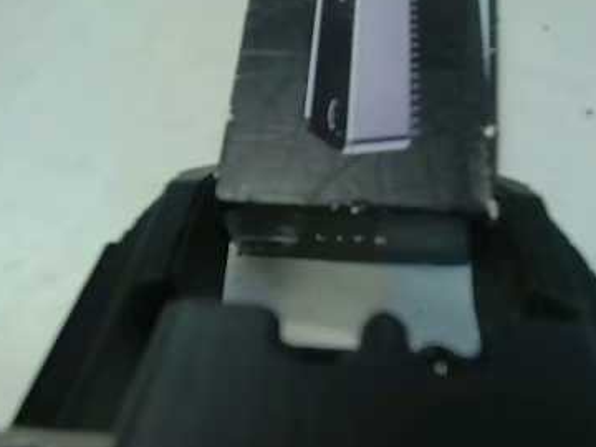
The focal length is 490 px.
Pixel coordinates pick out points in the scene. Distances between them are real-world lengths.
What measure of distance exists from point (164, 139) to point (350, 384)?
0.113m

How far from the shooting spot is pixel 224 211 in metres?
0.098

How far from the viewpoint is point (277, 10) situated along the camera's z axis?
0.115 meters

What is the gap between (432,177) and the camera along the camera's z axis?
0.092 metres

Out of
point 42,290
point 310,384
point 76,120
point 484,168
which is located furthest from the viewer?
point 76,120

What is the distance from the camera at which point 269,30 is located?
11.2 cm

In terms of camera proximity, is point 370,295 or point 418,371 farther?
point 370,295

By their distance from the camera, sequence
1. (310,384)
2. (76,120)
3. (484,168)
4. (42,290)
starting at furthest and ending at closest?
1. (76,120)
2. (42,290)
3. (484,168)
4. (310,384)

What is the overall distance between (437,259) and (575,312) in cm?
4.0

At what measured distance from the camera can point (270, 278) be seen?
0.130 m

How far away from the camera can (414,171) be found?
0.306 ft

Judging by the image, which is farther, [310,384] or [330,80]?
[330,80]

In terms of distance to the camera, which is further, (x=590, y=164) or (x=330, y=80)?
(x=590, y=164)

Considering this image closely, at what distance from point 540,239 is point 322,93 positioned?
53 mm

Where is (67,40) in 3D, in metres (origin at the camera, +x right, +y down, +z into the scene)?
(-0.072, -0.057, 0.160)

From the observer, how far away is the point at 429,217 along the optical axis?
91 mm

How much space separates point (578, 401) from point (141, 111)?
13.7 centimetres

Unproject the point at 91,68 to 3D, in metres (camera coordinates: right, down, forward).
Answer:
(-0.063, -0.047, 0.156)

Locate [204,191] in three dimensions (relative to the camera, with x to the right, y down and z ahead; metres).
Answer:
(-0.018, -0.006, 0.097)

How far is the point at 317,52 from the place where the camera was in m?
0.109

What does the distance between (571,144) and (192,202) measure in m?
0.135

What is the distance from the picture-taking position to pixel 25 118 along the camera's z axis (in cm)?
14.5
